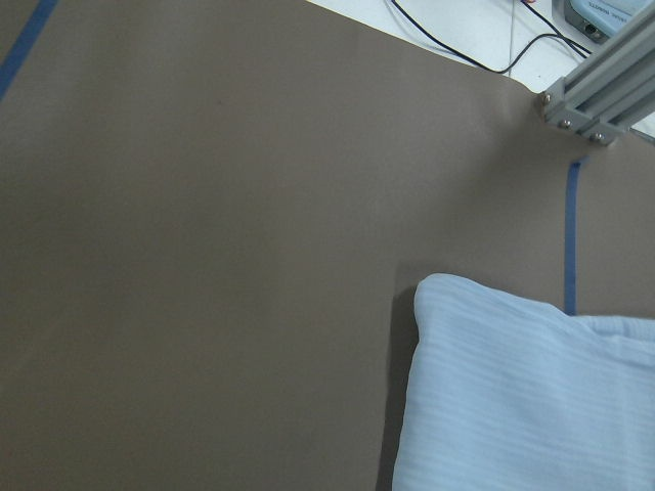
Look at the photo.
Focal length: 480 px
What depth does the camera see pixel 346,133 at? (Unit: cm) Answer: Depth: 33.6 centimeters.
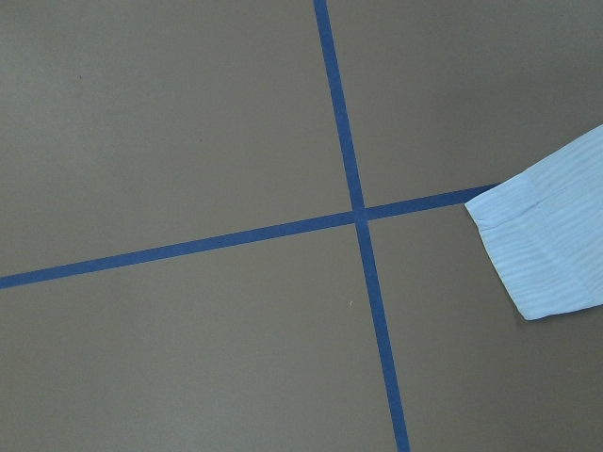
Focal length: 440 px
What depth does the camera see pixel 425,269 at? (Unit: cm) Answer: Depth: 34.3 centimeters.
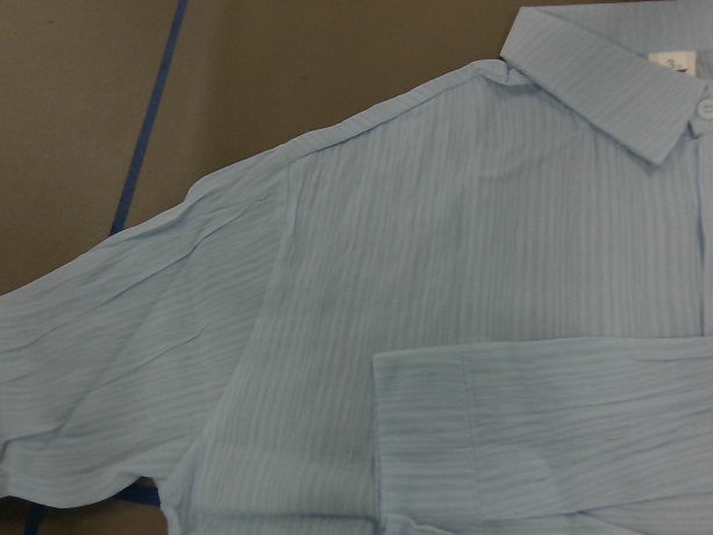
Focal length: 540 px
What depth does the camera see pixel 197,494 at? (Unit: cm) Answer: Depth: 29.7 centimeters.
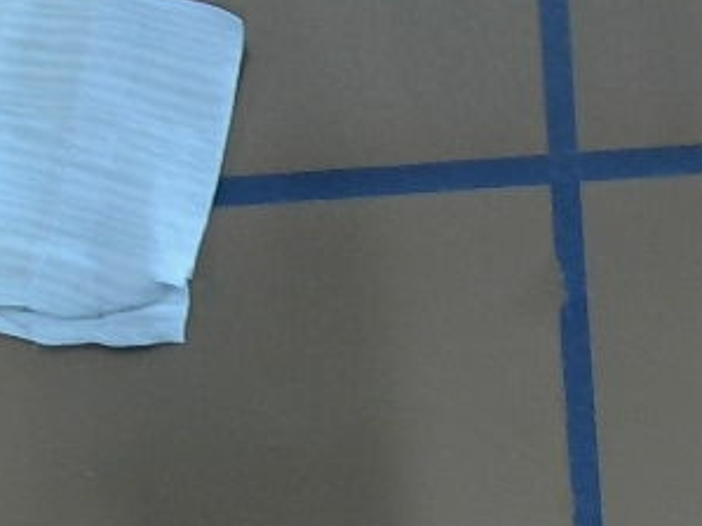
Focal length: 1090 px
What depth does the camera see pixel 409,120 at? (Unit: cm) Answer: Depth: 36.7 centimeters.
